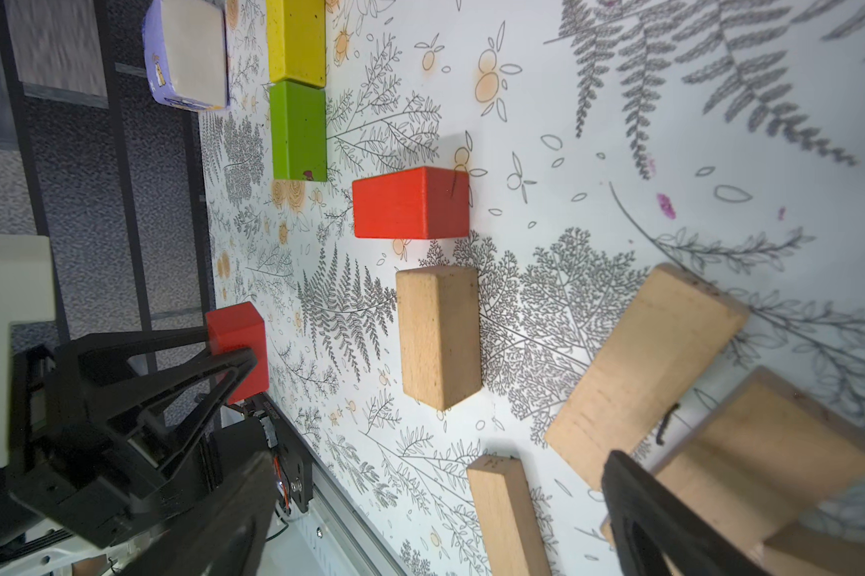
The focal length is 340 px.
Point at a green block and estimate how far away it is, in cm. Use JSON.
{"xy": [297, 104], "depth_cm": 23.5}
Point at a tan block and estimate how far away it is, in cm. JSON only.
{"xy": [438, 293], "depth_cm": 14.7}
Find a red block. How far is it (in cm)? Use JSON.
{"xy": [411, 204], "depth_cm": 15.0}
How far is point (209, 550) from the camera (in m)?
0.068
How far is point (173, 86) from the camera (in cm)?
36.2
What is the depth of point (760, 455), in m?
0.088
